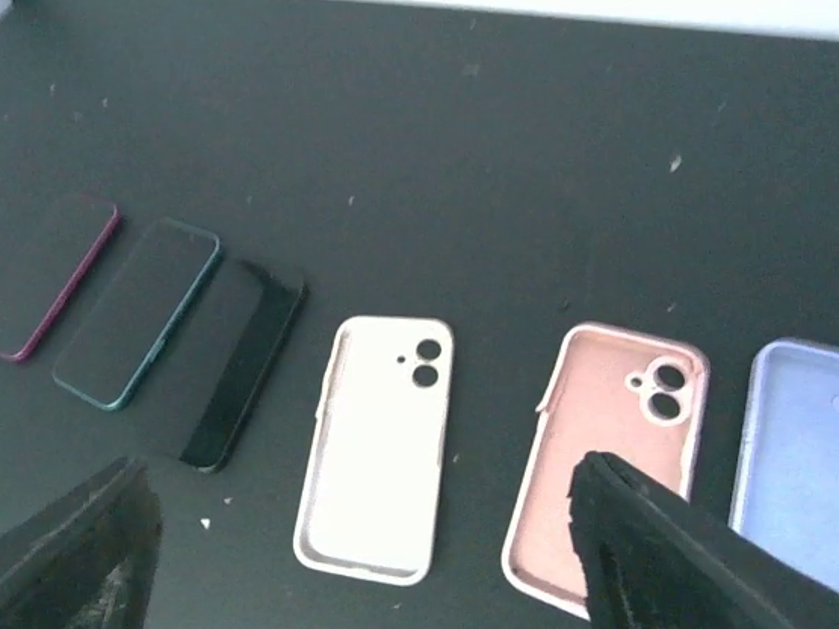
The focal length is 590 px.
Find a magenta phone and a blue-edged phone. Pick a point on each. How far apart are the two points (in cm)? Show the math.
Magenta phone: at (27, 297), depth ~ 48.1 cm
Blue-edged phone: at (118, 342), depth ~ 42.8 cm
Offset across the image ~ 10.1 cm
Depth offset = 48.1 - 42.8 = 5.3 cm
Total distance = sqrt(offset across the image**2 + depth offset**2) = sqrt(10.1**2 + 5.3**2) = 11.4 cm
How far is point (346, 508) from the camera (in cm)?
33.7
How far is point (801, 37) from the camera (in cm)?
42.3
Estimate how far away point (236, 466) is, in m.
0.366
